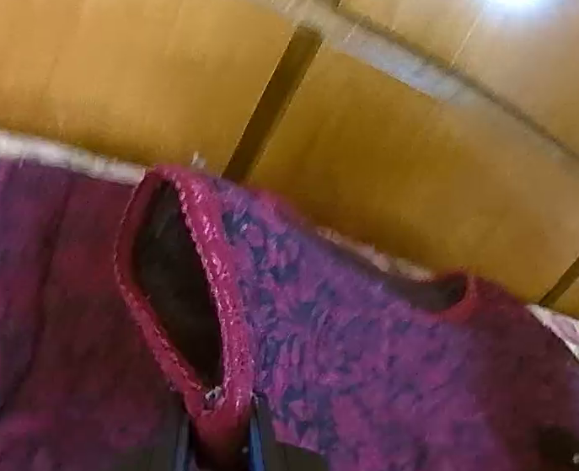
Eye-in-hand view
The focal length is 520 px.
sensor-to-surface at (45, 212) distance	21.9 cm
viewer distance to the surface at (492, 116)	39.3 cm
the surface at (389, 11) depth value	33.3 cm
depth order the surface at (363, 3) vs the surface at (518, 442) - farther	the surface at (363, 3)
the surface at (389, 11) ↔ the surface at (134, 136) distance	20.2 cm
measured depth of the surface at (134, 136)	36.1 cm
